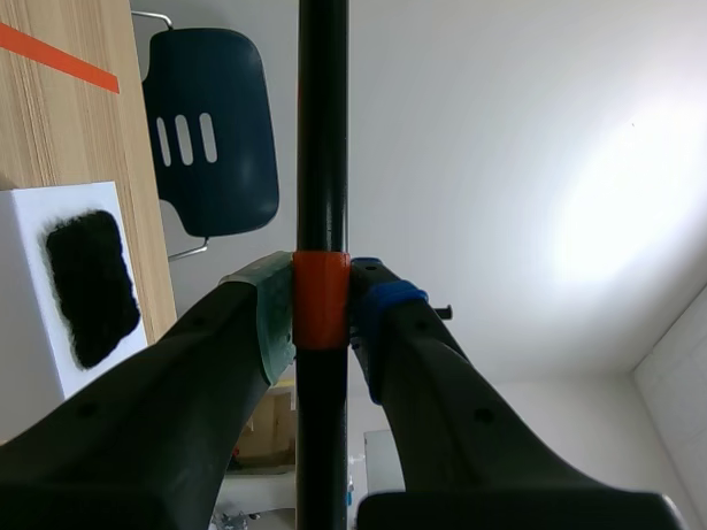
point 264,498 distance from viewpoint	7.3 feet
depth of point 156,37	3.0 feet
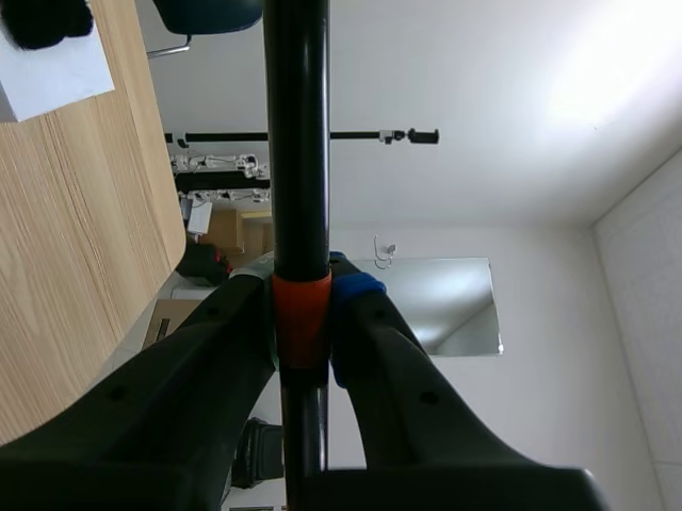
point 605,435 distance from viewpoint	7.3 feet
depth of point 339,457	7.2 feet
